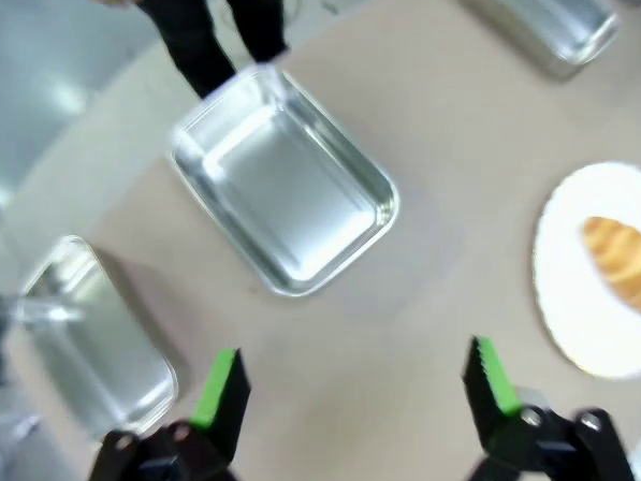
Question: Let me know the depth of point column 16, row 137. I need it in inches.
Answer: Close to 58.5in.

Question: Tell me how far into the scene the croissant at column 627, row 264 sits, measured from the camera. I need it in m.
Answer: I'd estimate 0.285m.

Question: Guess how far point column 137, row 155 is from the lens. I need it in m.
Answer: Estimated at 1.399m.

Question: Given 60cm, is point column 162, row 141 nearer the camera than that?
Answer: No

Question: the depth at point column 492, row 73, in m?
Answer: I'd estimate 0.364m.

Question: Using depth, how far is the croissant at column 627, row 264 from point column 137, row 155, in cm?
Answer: Looks like 154.5cm.

